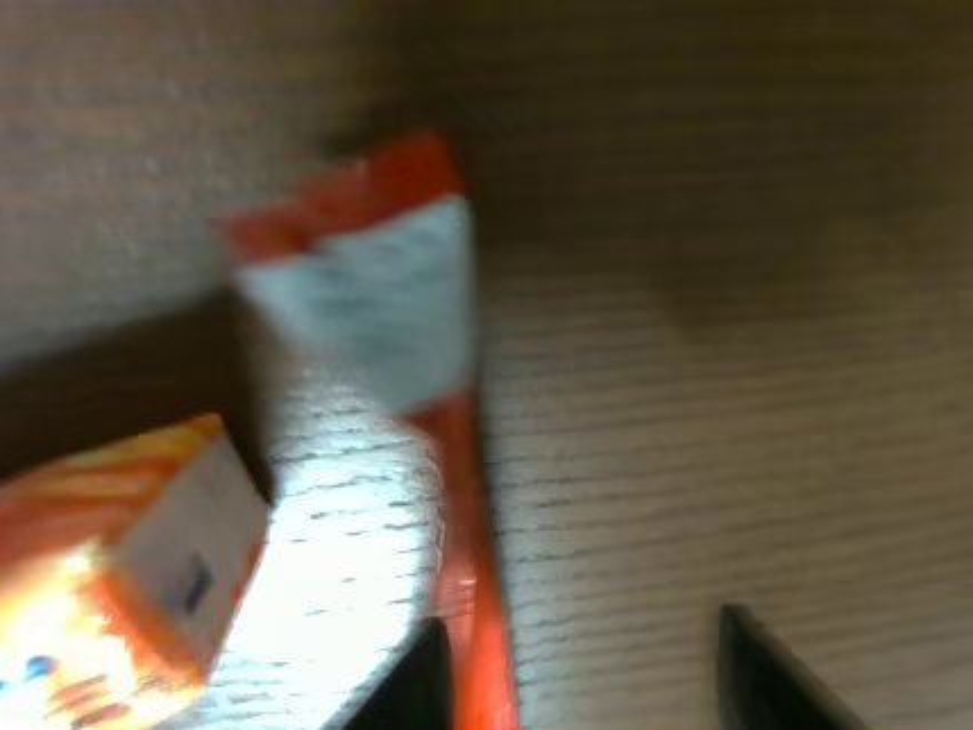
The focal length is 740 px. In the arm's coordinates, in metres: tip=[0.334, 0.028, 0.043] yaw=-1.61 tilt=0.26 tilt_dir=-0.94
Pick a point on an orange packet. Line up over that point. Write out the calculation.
Orange packet: pixel (41, 610)
Going straight down, the gripper lands at: (513, 514)
Gap right in the image ≈ -0.058 m
Gap up in the image ≈ 0.016 m (measured in the arm's xy plane; from this camera angle, the point appears below the landing spot)
Image right, in the arm's axes = (cos(yaw), sin(yaw)) = (cos(-1.61), sin(-1.61)) = (-0.039, -0.999)
Image up, in the arm's axes = (-sin(yaw), cos(yaw)) = (0.999, -0.039)
Move = gap right × image right + gap up × image up = -0.058 × (-0.039, -0.999) + 0.016 × (0.999, -0.039) = (0.018, 0.057) m
New position = tip + move = (0.334, 0.028) + (0.018, 0.057) = (0.352, 0.085) m
Distance to move = √(0.018² + 0.057²) = 0.060 m
Lined up before the move (within 0.02 m)? 0.060 ≥ 0.02, so no
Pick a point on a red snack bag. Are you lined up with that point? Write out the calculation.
Red snack bag: pixel (354, 257)
Going straight down, the gripper lands at: (513, 514)
Gap right in the image ≈ -0.026 m
Gap up in the image ≈ 0.050 m
Image right, in the arm's axes = (cos(yaw), sin(yaw)) = (cos(-1.61), sin(-1.61)) = (-0.039, -0.999)
Image up, in the arm's axes = (-sin(yaw), cos(yaw)) = (0.999, -0.039)
Move = gap right × image right + gap up × image up = -0.026 × (-0.039, -0.999) + 0.050 × (0.999, -0.039) = (0.051, 0.024) m
New position = tip + move = (0.334, 0.028) + (0.051, 0.024) = (0.385, 0.052) m
Distance to move = √(0.051² + 0.024²) = 0.056 m
Lined up (within 0.02 m)? 0.056 ≥ 0.02, so no
